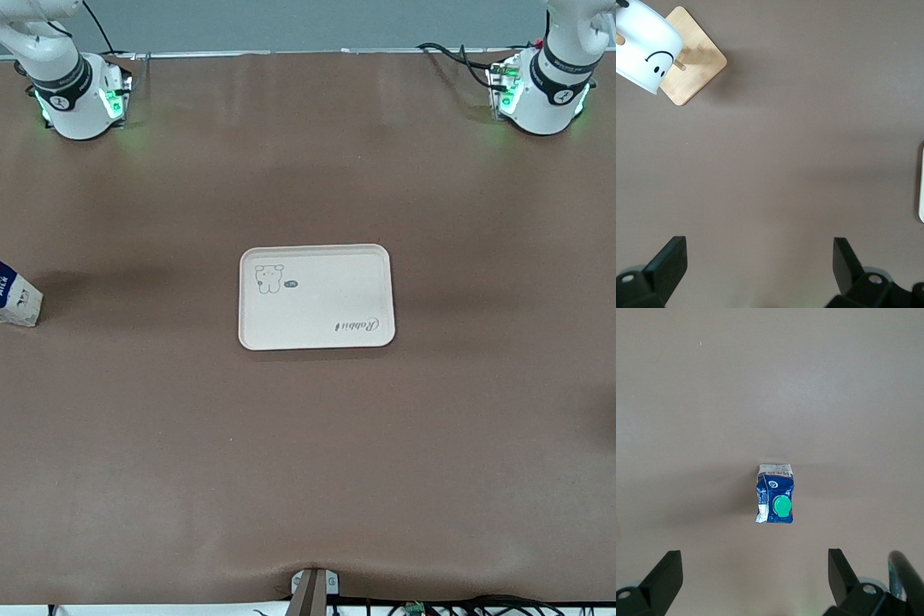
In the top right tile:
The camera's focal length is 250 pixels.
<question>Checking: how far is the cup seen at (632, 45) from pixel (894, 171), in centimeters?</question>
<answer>Somewhere around 57.8 centimeters.</answer>
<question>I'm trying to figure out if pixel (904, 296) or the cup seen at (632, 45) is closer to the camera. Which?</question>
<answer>Pixel (904, 296) is nearer.</answer>
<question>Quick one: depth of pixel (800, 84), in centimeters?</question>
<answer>Roughly 57.5 centimeters.</answer>
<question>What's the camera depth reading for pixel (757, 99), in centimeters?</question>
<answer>It's about 58.7 centimeters away.</answer>
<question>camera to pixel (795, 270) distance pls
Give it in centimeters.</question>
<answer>That's 65.4 centimeters.</answer>
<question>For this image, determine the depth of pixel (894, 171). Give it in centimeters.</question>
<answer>Maybe 59.3 centimeters.</answer>
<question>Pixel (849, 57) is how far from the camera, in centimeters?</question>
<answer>Maybe 55.7 centimeters.</answer>
